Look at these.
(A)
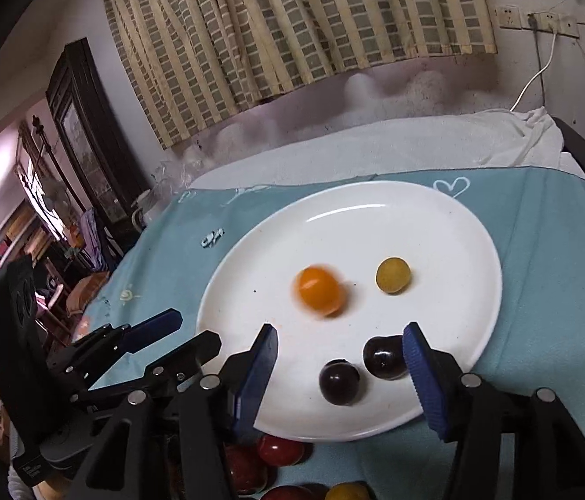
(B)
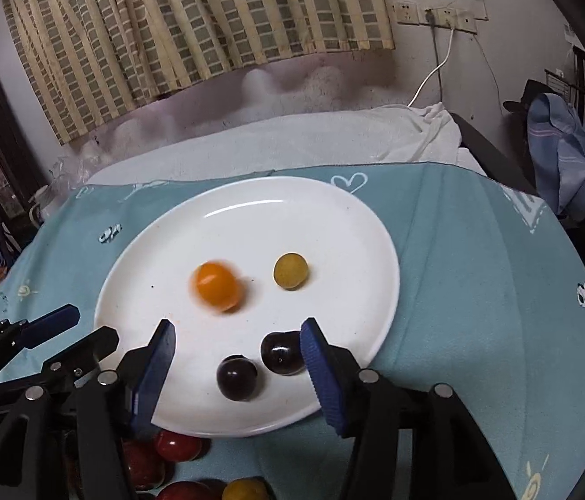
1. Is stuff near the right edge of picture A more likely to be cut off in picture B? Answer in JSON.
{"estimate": "no"}
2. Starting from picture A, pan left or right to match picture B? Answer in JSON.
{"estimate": "right"}
